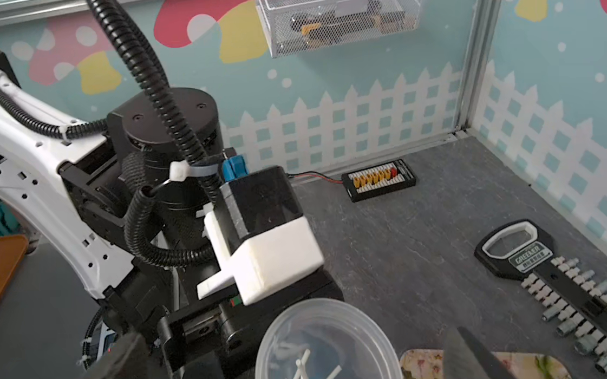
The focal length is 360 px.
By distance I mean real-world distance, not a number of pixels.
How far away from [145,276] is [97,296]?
0.06 metres

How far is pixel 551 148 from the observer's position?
2.437 ft

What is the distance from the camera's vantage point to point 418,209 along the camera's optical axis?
74.5 centimetres

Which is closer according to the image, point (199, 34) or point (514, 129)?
point (199, 34)

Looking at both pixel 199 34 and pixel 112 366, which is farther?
pixel 199 34

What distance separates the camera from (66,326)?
616 mm

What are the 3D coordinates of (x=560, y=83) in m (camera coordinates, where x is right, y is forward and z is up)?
(0.480, 0.683, 0.187)

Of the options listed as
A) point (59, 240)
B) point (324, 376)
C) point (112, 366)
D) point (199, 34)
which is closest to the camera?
point (112, 366)

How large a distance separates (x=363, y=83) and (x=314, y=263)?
717 millimetres

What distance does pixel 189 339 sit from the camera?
0.20 metres

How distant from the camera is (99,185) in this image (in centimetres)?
29.1

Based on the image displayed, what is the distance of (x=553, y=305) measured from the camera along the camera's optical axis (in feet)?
1.91

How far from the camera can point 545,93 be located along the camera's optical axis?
72.1 cm

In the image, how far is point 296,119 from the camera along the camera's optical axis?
81.9 cm

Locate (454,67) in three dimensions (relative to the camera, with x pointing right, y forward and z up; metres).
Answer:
(0.360, 0.863, 0.274)

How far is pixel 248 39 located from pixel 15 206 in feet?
1.47

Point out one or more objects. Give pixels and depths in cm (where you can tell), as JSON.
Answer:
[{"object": "white wire basket", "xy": [285, 40]}, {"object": "socket rail", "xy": [517, 254], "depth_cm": 64.1}, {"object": "small black board", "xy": [379, 180], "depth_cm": 79.0}]

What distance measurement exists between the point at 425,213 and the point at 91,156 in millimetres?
607
